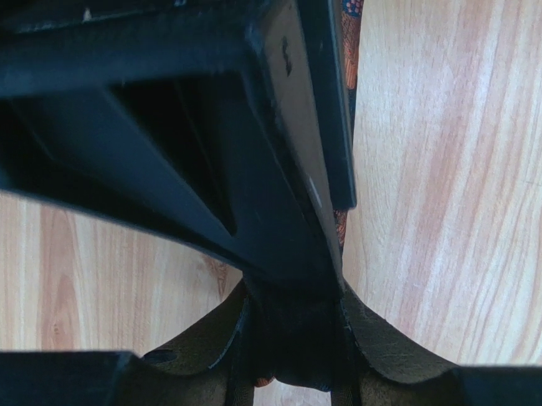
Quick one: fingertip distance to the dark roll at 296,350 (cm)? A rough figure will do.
The gap is 4 cm.
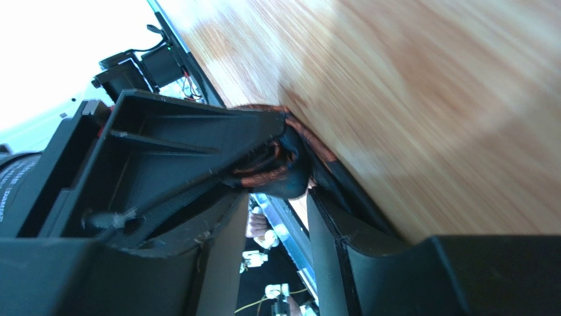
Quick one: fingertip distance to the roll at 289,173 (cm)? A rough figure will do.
The gap is 2 cm.
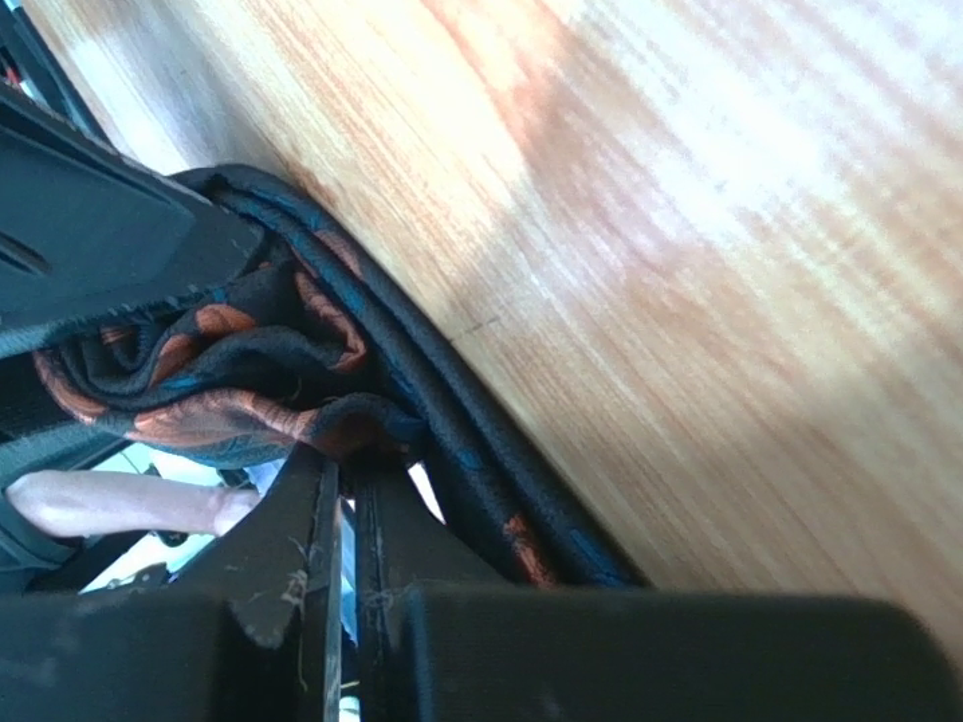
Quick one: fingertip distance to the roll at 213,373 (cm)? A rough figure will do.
The gap is 3 cm.
